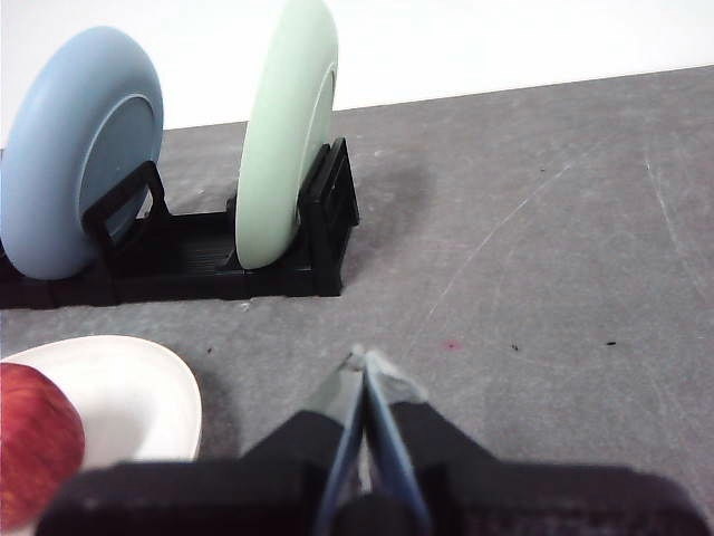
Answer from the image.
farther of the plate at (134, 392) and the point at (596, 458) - The plate at (134, 392)
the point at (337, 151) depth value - 39.1 centimeters
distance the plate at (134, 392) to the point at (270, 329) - 9.1 centimeters
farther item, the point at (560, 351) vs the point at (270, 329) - The point at (270, 329)
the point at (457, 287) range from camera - 35.4 centimeters
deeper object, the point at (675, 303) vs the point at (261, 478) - The point at (675, 303)
